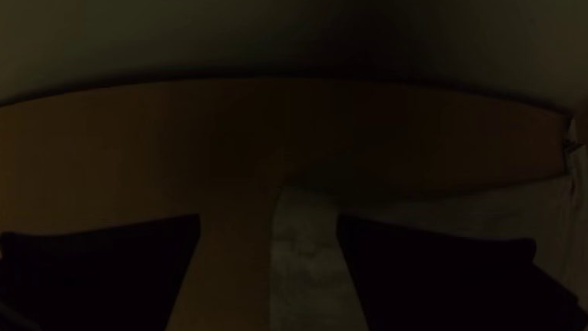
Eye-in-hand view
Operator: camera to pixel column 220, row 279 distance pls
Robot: 13.1 centimetres
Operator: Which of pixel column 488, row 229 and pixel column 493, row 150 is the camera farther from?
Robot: pixel column 493, row 150
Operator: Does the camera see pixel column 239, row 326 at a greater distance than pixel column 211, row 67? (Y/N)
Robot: N
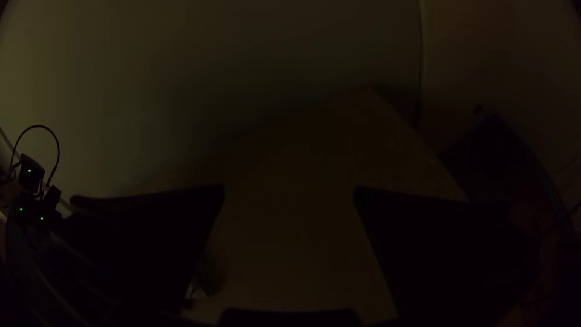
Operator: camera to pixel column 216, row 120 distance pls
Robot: 55.2 centimetres
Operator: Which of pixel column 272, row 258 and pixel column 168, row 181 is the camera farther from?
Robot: pixel column 168, row 181
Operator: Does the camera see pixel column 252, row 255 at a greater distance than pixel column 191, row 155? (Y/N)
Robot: N
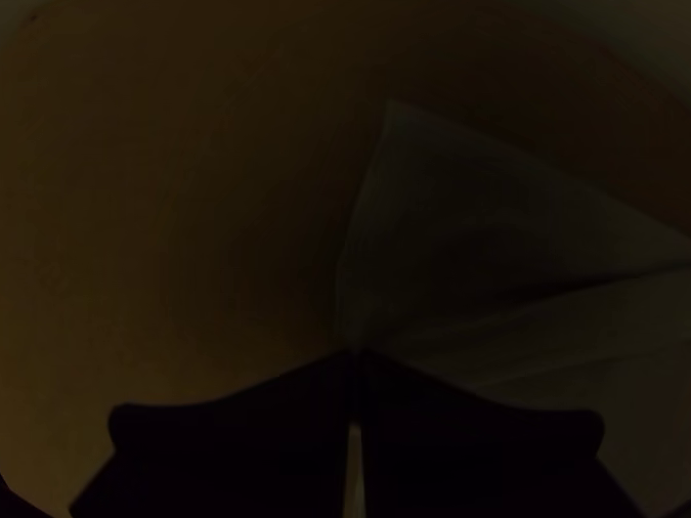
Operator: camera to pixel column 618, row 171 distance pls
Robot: 19.5 centimetres
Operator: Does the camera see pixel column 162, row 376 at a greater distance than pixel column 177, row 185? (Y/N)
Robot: N
